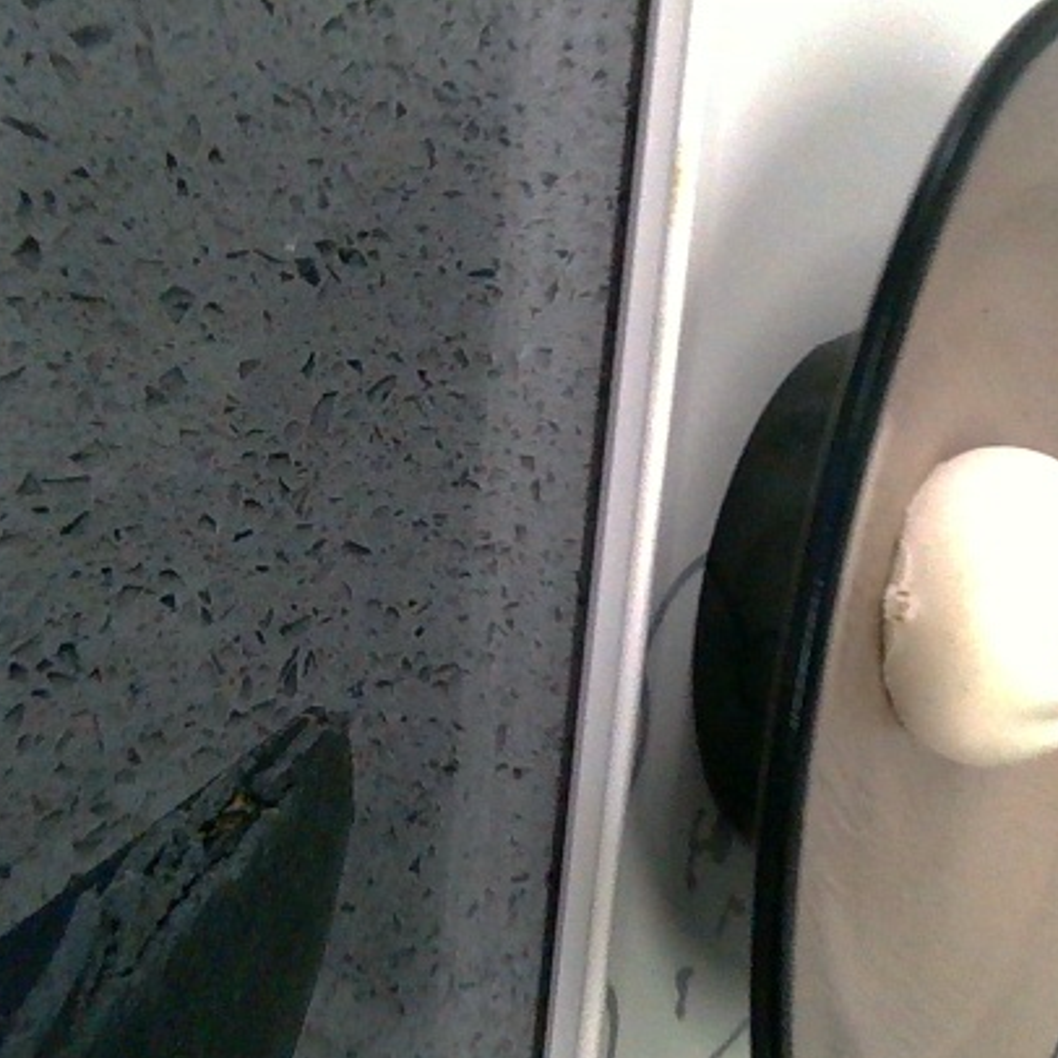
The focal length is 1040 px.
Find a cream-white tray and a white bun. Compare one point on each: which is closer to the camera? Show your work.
Cream-white tray: pixel (876, 27), depth ≈ 20.4 cm
White bun: pixel (1012, 608), depth ≈ 16.5 cm
Comparison: 16.5 < 20.4
Answer: white bun
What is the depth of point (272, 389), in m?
0.11
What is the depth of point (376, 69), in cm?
11.4
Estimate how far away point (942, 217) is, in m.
0.12
